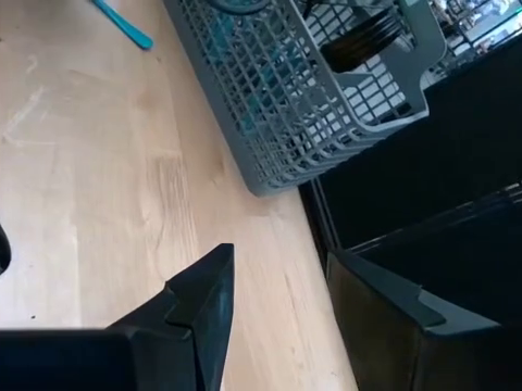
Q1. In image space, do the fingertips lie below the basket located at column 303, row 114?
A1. yes

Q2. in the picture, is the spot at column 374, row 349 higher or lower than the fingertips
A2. lower

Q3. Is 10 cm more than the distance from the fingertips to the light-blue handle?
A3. no

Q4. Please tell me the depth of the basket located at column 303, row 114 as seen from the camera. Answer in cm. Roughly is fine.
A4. 31 cm

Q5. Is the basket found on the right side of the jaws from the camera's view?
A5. yes

